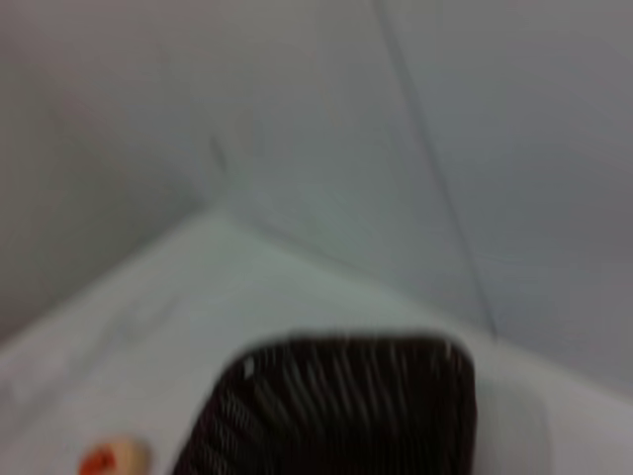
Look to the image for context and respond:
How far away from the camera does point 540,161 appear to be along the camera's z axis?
0.360m

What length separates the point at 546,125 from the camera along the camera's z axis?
339 millimetres

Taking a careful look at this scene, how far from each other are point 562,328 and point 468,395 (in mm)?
100

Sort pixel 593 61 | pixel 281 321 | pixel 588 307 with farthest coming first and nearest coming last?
pixel 281 321, pixel 588 307, pixel 593 61

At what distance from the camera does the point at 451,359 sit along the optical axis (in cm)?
44.3

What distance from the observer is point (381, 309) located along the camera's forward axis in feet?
2.112

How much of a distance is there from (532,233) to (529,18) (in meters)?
0.156

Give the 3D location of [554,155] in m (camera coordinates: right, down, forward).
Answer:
(0.134, -0.048, 0.350)

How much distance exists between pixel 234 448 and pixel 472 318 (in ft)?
0.792

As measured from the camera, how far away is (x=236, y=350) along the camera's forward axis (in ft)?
2.220

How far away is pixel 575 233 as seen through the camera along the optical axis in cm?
37.9

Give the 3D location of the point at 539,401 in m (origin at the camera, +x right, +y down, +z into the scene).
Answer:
(0.175, 0.132, 0.490)

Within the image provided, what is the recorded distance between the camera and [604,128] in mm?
312

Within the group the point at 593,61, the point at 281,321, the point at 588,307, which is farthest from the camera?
the point at 281,321

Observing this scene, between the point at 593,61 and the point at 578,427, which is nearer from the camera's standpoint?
the point at 593,61

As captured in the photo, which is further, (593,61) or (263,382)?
(263,382)

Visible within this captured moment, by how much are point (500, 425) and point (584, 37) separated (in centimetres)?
31.7

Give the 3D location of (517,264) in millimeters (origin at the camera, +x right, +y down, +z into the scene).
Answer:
(145, 19, 448)

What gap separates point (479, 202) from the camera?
0.432 meters

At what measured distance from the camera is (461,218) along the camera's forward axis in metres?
0.462

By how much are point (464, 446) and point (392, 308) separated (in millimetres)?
258

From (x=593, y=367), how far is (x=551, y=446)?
6.8cm
